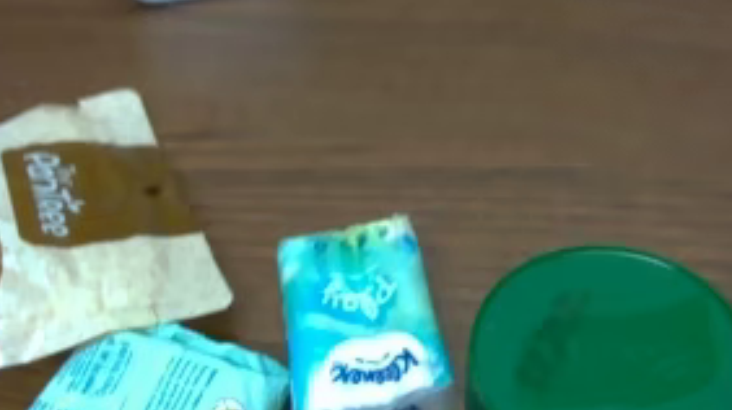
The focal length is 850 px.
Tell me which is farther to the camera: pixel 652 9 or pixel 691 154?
pixel 652 9

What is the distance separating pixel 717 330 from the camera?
0.192 meters

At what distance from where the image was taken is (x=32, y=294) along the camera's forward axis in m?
0.286

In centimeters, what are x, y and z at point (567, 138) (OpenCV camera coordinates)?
(8.7, -2.8, 36.7)

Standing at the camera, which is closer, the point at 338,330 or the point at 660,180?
the point at 338,330

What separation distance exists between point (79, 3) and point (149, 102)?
0.362ft

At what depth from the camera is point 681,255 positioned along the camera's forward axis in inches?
12.43

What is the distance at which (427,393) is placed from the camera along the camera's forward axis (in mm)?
259

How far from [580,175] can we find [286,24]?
181 millimetres

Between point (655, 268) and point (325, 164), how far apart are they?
0.623 feet

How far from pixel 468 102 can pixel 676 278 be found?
0.655 ft

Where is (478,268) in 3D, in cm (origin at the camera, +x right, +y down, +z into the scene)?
(4.3, 2.5, 32.0)

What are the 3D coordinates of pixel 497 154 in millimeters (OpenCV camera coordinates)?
(56, -21, 365)

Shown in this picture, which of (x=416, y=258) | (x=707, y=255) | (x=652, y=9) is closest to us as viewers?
(x=416, y=258)

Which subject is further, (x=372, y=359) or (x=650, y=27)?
(x=650, y=27)

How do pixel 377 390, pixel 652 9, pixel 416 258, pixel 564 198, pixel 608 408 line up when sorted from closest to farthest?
pixel 608 408 < pixel 377 390 < pixel 416 258 < pixel 564 198 < pixel 652 9

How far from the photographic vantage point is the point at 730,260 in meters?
0.311

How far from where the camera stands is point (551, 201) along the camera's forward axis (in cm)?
34.2

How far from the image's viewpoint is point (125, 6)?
0.478 m

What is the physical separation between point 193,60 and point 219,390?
0.220 meters

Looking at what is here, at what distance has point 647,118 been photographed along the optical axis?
371 mm

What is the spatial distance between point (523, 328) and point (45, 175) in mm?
219

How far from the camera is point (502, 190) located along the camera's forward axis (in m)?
0.349
